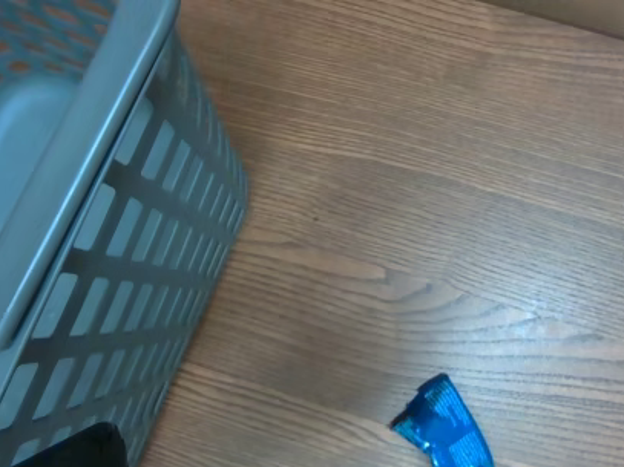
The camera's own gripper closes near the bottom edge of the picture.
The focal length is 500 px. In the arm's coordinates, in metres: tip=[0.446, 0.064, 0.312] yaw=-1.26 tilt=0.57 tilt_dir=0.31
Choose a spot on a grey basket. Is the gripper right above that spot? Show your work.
Grey basket: at (40, 230)
Where the gripper would land: (376, 363)
Error right in the picture ≈ -0.102 m
Error up in the picture ≈ 0.053 m
Picture right, in the arm's axes = (cos(yaw), sin(yaw)) = (cos(-1.26), sin(-1.26)) = (0.306, -0.952)
Picture up, in the arm's axes = (-sin(yaw), cos(yaw)) = (0.952, 0.306)
Move = error right × picture right + error up × picture up = -0.102 × (0.306, -0.952) + 0.053 × (0.952, 0.306) = (0.019, 0.113) m
New position = tip + move = (0.446, 0.064) + (0.019, 0.113) = (0.465, 0.177) m
Distance to move = √(0.019² + 0.113²) = 0.115 m
Lined up (within 0.02 m)? 0.115 ≥ 0.02, so no
